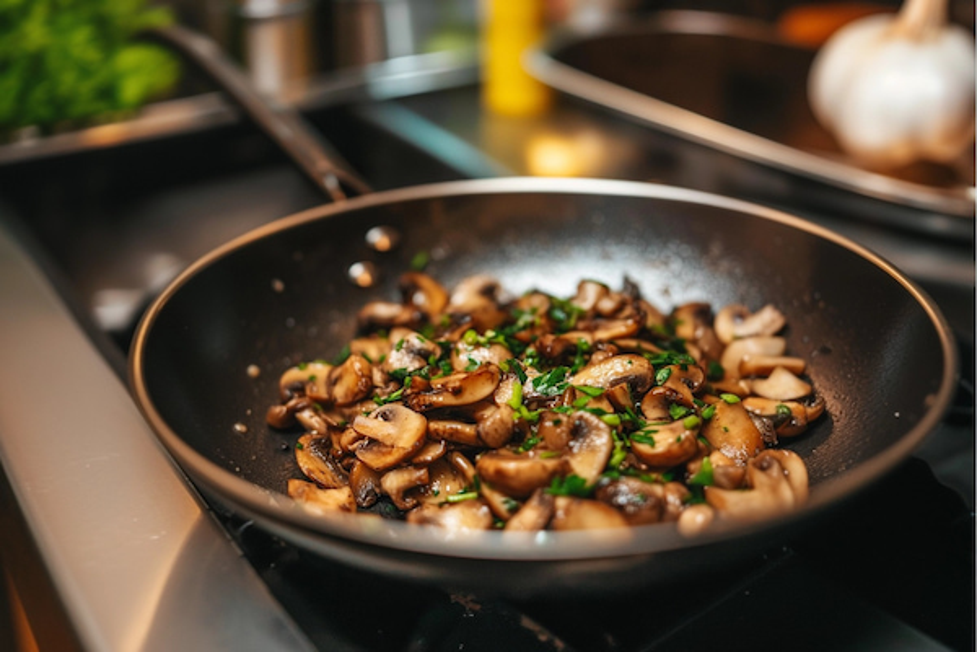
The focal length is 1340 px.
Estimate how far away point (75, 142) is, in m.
0.711
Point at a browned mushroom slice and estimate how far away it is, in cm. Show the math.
Position in the image: (456, 390)
Opposite edges: (407, 405), (500, 375)
Size in pixels = √((500 - 407)² + (405 - 375)²) = 98 px
Physical size ≈ 3.1 cm
Depth = focal length × physical size / size in pixels = 1340 × 3.1 / 98 = 42.4 cm
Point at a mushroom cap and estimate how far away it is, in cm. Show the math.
Position in the image: (617, 374)
Opposite edges: (570, 377), (653, 370)
Size in pixels = √((653 - 570)² + (377 - 370)²) = 83 px
Physical size ≈ 2.7 cm
Depth = focal length × physical size / size in pixels = 1340 × 2.7 / 83 = 43.6 cm
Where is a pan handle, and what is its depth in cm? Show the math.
Position in the image: (269, 114)
Opposite edges: (166, 26), (365, 193)
Size in pixels = √((365 - 166)² + (193 - 26)²) = 260 px
Physical size ≈ 11.5 cm
Depth = focal length × physical size / size in pixels = 1340 × 11.5 / 260 = 59.3 cm
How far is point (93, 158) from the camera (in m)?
0.715
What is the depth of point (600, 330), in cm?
48.2
